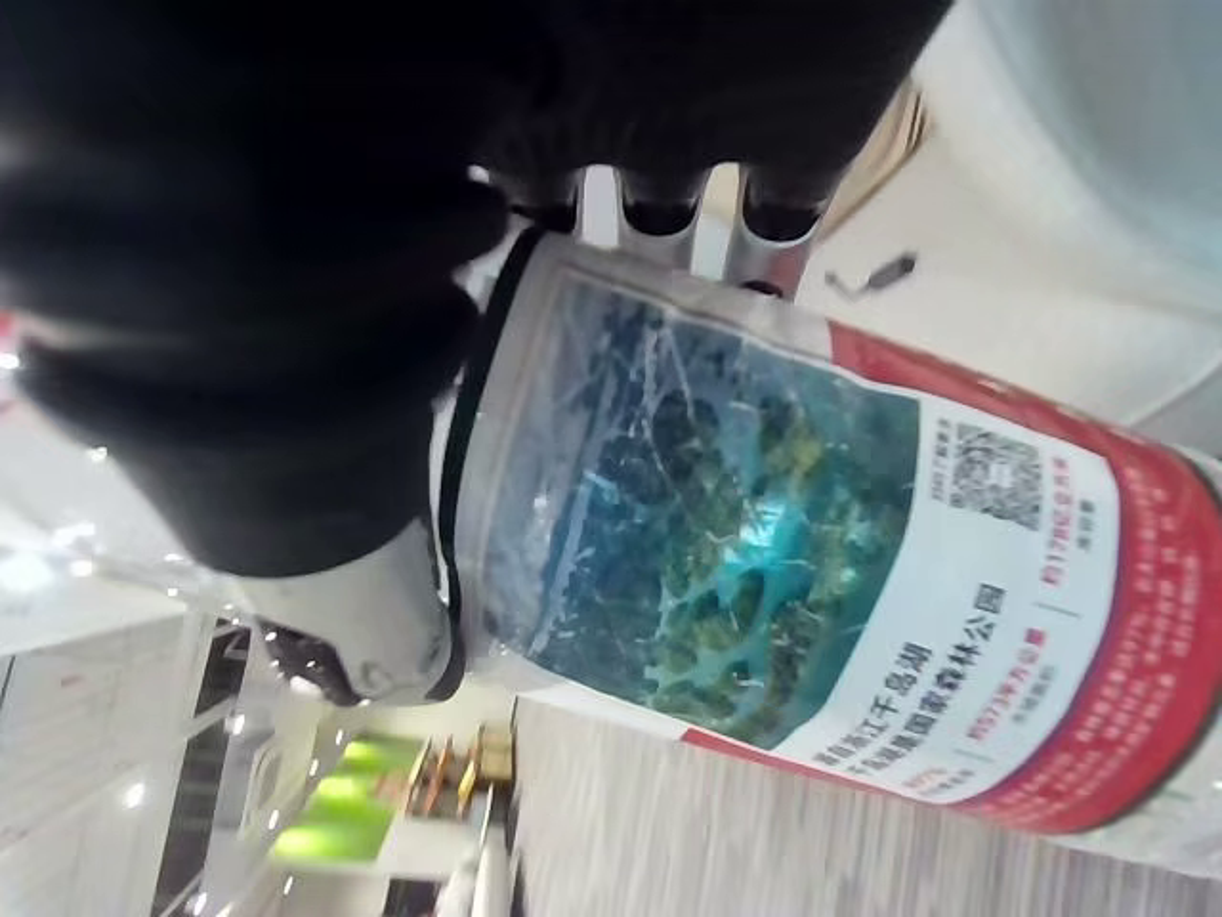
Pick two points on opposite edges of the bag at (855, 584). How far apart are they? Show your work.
Physical size ≈ 7.4 cm
Endpoints: (802, 770), (921, 353)
Size in pixels = √((921 − 802)² + (770 − 353)²) = 434 px
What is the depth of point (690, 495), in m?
0.083
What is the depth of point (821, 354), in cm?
8.8
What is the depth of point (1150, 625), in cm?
8.2
